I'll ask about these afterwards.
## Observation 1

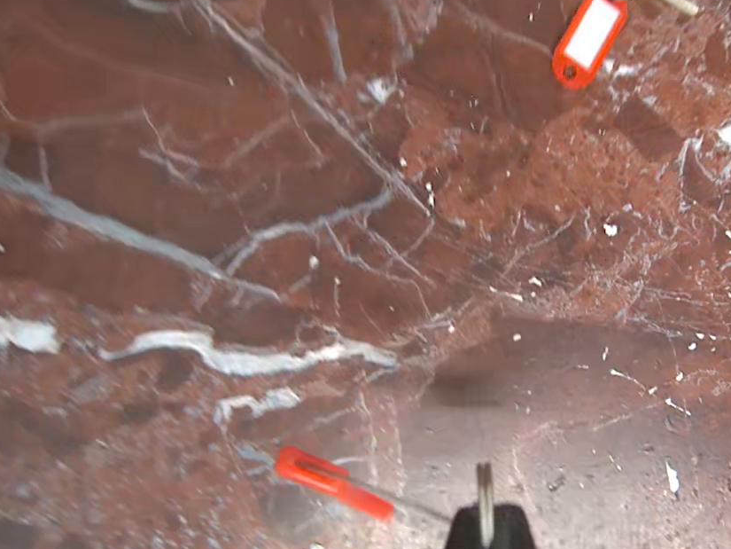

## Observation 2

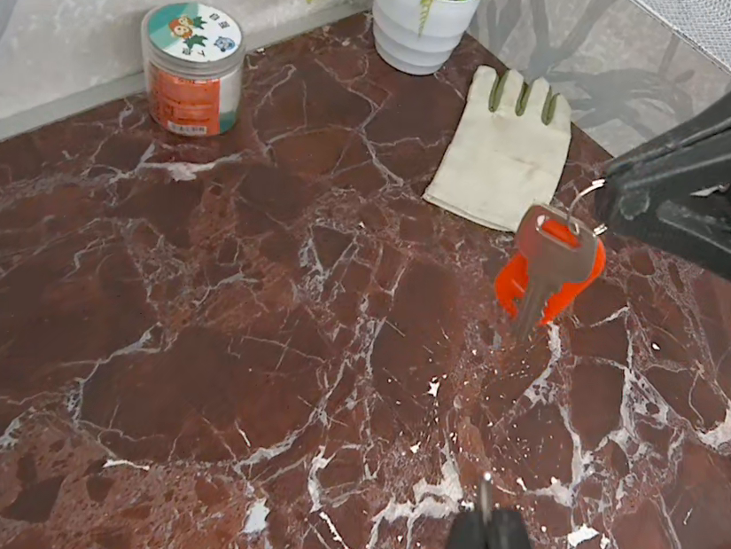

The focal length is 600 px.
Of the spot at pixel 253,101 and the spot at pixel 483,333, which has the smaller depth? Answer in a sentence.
Checking the spot at pixel 253,101 against the spot at pixel 483,333, the one with less depth is the spot at pixel 483,333.
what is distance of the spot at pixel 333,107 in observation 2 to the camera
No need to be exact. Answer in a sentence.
Seen from the camera, the spot at pixel 333,107 in observation 2 lies at a depth of 0.67 metres.
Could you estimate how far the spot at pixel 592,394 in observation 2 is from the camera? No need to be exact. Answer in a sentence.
The scene depth at the spot at pixel 592,394 in observation 2 is 0.53 metres.
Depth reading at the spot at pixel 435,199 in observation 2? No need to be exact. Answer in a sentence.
The distance between the lens and the spot at pixel 435,199 in observation 2 is 0.62 metres.
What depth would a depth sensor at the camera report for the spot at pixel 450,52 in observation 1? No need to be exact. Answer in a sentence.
The z-distance from the camera to the spot at pixel 450,52 in observation 1 is 0.27 metres.
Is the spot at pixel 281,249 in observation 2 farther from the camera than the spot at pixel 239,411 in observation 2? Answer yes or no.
Yes.
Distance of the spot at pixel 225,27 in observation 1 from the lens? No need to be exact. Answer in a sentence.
The camera sees the spot at pixel 225,27 in observation 1 at a depth of 0.28 metres.
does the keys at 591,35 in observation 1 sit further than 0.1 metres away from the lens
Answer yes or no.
Yes.
